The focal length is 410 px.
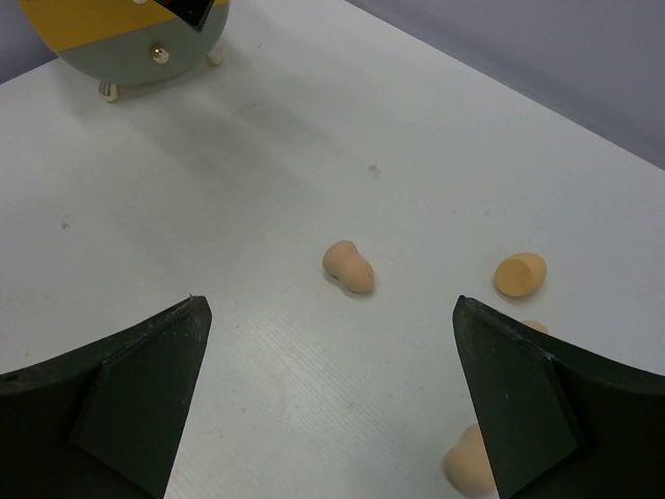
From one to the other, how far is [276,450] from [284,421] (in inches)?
0.91

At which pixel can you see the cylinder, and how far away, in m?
(520, 276), 0.390 m

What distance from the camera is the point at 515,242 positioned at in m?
0.444

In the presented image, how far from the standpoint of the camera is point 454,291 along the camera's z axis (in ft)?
1.353

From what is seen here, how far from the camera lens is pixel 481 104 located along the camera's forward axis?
1.832ft

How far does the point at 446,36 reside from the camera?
656 mm

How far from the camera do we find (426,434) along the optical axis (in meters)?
0.343

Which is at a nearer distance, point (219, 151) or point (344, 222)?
point (344, 222)

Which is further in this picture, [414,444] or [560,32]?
[560,32]

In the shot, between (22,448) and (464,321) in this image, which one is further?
(464,321)

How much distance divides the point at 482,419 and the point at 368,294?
289mm

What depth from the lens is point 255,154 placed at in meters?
0.504

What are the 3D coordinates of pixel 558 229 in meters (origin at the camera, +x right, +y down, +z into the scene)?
(0.256, -0.021, 0.454)

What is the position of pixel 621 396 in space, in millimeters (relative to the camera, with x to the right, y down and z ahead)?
(44, 22, 61)

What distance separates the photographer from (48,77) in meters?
0.574

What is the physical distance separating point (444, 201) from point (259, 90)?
0.297 meters

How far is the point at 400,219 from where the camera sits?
0.457m

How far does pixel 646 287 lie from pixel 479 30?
0.435 meters
